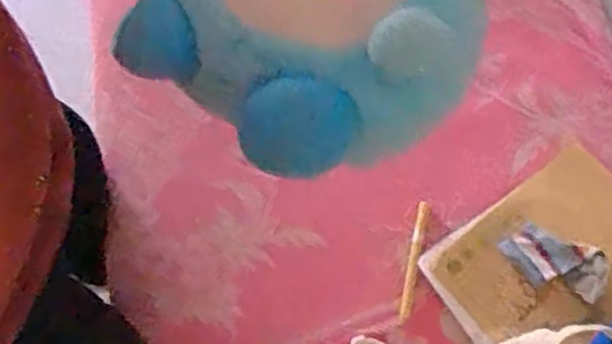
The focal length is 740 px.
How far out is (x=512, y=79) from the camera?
91.3 centimetres

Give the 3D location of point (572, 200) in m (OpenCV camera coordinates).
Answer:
(0.311, 0.033, 0.837)

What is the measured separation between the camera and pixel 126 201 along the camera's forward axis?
924 mm

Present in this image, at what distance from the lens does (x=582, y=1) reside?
0.954 meters

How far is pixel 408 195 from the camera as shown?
34.60 inches

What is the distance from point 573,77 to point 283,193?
39.6 cm

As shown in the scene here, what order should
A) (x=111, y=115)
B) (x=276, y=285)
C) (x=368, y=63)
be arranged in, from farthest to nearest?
(x=111, y=115)
(x=276, y=285)
(x=368, y=63)

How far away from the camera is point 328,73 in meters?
0.339

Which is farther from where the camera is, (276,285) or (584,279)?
(276,285)

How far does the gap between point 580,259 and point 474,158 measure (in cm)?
17.3

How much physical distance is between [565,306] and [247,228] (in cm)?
37.6

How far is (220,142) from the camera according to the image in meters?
0.960

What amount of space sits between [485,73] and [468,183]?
0.153 metres

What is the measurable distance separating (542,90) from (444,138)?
138mm

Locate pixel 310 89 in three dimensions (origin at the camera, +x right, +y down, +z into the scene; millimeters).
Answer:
(2, -38, 338)

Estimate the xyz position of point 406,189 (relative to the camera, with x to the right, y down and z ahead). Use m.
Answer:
(0.122, 0.021, 0.882)

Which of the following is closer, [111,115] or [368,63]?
[368,63]

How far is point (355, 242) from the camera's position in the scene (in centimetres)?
87.1

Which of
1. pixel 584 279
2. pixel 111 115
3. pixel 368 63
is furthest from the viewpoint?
pixel 111 115

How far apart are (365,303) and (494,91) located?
313mm

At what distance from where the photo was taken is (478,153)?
887 mm

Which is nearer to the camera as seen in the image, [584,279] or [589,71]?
[584,279]

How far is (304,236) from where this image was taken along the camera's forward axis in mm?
884
